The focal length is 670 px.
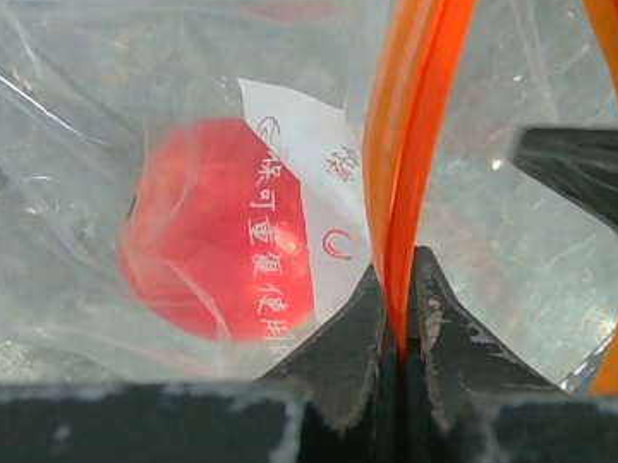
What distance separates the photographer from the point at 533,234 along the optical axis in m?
0.409

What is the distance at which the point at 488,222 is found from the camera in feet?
1.303

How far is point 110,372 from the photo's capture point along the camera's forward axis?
1.114 ft

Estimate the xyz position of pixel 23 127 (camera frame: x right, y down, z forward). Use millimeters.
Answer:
(-125, -47, 315)

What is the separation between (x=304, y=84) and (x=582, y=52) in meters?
0.191

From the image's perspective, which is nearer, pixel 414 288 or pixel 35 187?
pixel 414 288

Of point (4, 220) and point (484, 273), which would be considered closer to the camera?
point (4, 220)

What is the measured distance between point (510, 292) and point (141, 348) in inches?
8.45

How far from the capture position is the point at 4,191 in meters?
0.316

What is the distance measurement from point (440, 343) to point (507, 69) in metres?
0.336

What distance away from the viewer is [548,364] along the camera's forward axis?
42.4cm

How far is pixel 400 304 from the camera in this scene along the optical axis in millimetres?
106

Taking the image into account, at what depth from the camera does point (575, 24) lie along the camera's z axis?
0.402 m

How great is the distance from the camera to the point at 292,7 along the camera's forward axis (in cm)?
34.4

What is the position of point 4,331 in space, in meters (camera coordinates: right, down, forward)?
(-0.133, 0.043, 0.324)

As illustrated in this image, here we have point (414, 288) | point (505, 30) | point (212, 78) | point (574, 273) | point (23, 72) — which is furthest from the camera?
point (574, 273)

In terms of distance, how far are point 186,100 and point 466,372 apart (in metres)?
0.276

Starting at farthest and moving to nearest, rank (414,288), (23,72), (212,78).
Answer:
(212,78) → (23,72) → (414,288)

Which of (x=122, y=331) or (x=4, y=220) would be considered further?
(x=122, y=331)

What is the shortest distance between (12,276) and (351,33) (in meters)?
0.199

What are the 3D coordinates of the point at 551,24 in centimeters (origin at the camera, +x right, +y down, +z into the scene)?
(15.2, -13.0, 39.6)

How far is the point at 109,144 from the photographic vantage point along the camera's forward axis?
32.6cm

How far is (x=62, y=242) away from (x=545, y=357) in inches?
11.42
